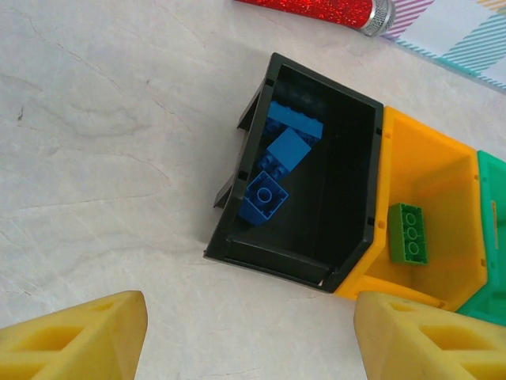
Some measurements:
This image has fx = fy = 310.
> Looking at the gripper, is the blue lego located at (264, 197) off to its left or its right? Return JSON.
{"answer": "right"}
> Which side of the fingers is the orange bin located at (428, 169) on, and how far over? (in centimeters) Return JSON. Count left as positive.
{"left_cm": -20.8}
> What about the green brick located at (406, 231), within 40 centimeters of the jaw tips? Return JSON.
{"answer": true}
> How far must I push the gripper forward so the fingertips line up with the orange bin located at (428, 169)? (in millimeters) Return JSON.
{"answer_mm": 264}
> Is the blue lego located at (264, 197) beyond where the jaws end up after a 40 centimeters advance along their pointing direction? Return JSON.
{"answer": false}
